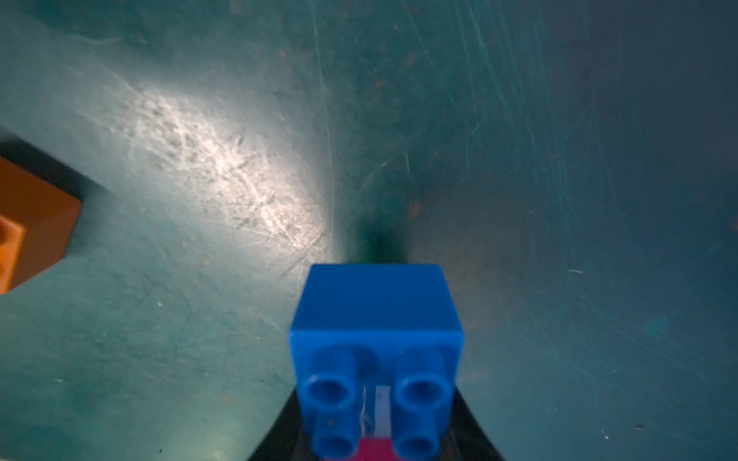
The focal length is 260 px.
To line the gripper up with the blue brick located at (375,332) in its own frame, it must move four centimetres up.
